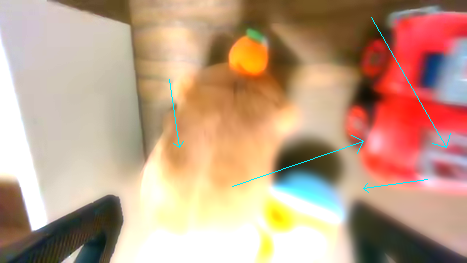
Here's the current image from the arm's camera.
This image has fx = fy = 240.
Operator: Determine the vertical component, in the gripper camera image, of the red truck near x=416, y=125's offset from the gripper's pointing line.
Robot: Up: 24 mm.
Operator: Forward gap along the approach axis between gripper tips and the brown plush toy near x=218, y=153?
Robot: 29 mm.
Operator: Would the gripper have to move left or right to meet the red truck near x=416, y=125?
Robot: Right.
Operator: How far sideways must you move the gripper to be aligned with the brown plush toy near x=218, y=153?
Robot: Left: 6 mm.
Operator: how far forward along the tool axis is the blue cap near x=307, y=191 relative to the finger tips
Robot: 51 mm.
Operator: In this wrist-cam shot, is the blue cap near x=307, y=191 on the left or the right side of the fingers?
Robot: Right.
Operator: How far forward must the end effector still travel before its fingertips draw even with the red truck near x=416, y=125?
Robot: 38 mm.
